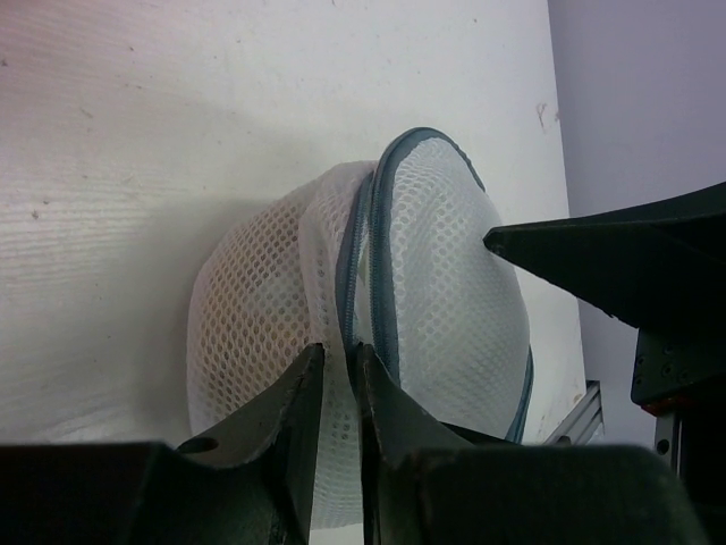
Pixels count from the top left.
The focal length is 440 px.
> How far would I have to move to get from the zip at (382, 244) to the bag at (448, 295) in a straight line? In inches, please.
Looks like 1.5 in.
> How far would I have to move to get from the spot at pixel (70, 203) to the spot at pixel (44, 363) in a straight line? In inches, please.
Looks like 2.5 in.
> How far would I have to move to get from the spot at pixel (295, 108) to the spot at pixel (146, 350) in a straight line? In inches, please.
Looks like 6.6 in.
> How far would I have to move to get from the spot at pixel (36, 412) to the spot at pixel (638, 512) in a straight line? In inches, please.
Looks like 8.0 in.
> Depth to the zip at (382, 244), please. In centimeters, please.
Approximately 14.4 cm.
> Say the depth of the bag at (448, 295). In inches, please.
Its depth is about 6.6 in.
